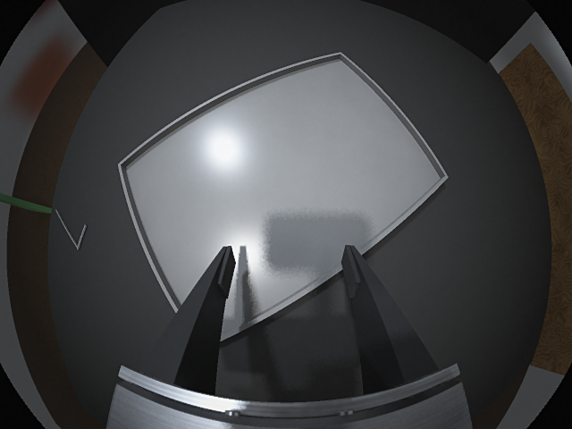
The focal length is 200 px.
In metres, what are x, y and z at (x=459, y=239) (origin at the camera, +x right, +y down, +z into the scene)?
(0.169, 0.025, 0.143)

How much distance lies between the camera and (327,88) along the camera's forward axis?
0.159m

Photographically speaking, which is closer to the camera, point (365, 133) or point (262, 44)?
point (365, 133)

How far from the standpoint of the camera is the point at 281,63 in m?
0.167

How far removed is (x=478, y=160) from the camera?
161 mm

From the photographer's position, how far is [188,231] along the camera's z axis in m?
0.133

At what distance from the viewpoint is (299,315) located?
129mm

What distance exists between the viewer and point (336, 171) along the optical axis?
0.474 ft

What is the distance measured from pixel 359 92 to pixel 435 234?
150 millimetres

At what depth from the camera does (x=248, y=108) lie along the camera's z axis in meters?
0.152

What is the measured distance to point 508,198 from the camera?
156 millimetres

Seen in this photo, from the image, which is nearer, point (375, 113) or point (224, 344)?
point (224, 344)

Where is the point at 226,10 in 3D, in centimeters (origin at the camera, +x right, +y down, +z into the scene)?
(-9.7, -33.2, 19.4)

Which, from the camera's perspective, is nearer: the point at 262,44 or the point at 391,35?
the point at 262,44

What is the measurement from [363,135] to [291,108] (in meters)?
0.064

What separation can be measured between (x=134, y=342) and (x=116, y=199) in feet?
0.430

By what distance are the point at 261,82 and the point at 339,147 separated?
0.308 ft
